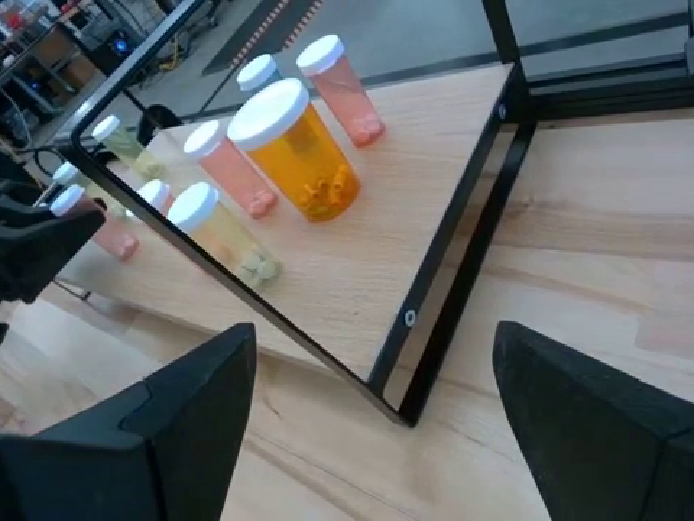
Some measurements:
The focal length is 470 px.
depth at the orange bottle near (295, 149): 21.1 centimeters.
the point at (275, 278) depth (from camera): 22.3 centimeters.
the point at (200, 54) rearward offset from the point at (470, 427): 182.8 centimeters.
depth reading for the point at (83, 197): 35.1 centimeters.
how much farther the point at (77, 265) is than the point at (641, 434): 31.2 centimeters.
measured depth of the point at (678, 52): 24.6 centimeters.
